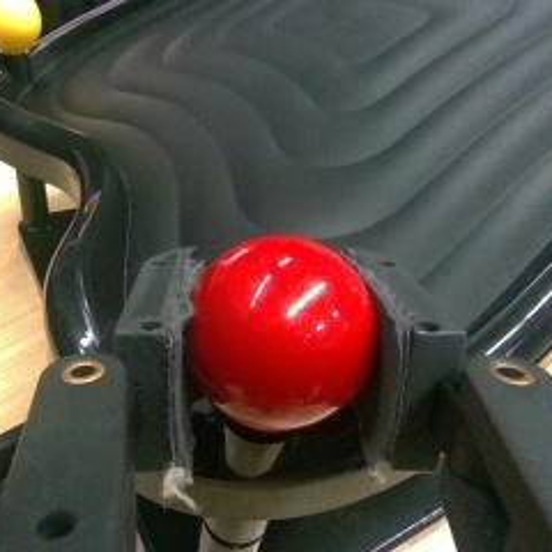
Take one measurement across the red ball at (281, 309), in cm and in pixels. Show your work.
True size ≈ 3.3 cm
Opposite edges: (281, 238), (281, 431)
Size in pixels = 431 − 238 = 193 px
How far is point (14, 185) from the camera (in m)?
0.387
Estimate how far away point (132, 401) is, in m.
0.071
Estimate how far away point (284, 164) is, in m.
0.184
